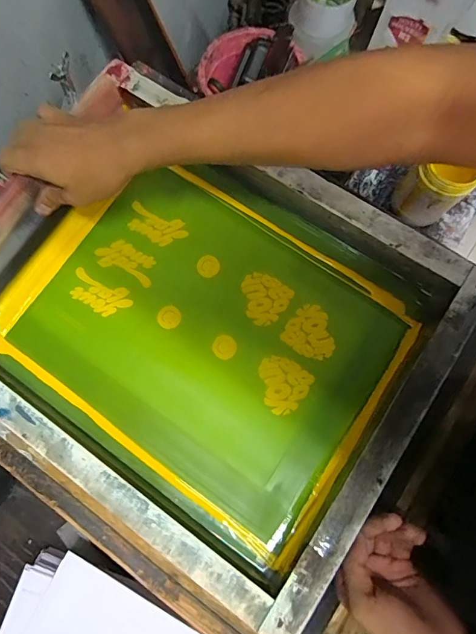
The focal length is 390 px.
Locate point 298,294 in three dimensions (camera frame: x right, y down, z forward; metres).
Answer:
(0.066, -0.025, 0.455)

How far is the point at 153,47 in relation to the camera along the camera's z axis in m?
0.570

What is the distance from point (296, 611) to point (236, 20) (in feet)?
2.481

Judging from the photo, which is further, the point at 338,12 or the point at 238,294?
the point at 338,12

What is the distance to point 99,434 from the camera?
1.287 ft

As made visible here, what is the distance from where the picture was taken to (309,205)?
1.462ft

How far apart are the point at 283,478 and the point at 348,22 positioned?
66.7cm

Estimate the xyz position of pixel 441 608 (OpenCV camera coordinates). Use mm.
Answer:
(174, 254, 348)

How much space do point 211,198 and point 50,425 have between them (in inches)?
12.43

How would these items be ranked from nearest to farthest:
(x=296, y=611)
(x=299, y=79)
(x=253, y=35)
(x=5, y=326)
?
(x=299, y=79)
(x=296, y=611)
(x=5, y=326)
(x=253, y=35)

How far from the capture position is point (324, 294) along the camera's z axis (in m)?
0.454

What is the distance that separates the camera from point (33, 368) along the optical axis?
0.405 meters

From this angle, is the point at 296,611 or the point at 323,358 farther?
the point at 323,358

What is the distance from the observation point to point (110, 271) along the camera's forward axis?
0.439 metres

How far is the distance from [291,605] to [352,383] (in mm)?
217

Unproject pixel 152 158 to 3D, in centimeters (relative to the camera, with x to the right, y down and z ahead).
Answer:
(-7.4, -13.4, 32.6)

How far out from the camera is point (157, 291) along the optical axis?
440mm

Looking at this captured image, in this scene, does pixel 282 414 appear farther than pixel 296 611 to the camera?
Yes

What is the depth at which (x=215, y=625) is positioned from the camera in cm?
37.3

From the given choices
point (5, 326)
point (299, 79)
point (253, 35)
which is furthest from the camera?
point (253, 35)

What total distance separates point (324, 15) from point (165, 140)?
1.501ft

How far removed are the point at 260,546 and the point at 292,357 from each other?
19.2cm

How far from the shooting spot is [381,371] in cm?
43.9
